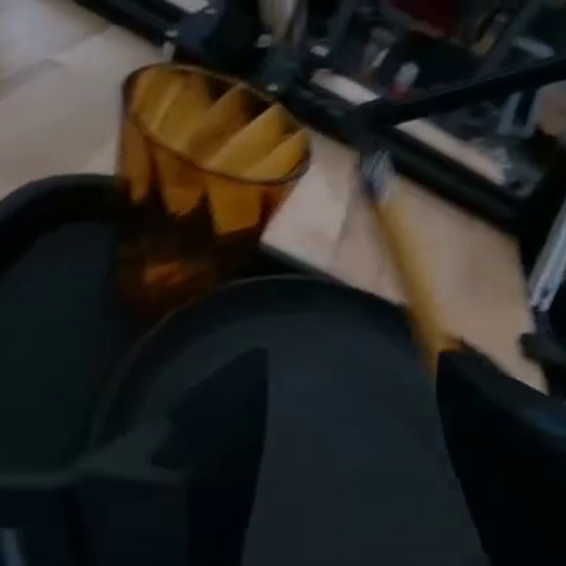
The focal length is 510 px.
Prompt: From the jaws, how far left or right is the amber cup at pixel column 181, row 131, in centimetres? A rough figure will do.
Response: 8 centimetres left

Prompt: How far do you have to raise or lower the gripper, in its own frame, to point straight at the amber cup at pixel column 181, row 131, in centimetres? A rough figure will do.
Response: 4 centimetres up

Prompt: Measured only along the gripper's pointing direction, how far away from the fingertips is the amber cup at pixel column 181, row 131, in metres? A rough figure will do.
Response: Approx. 0.17 metres

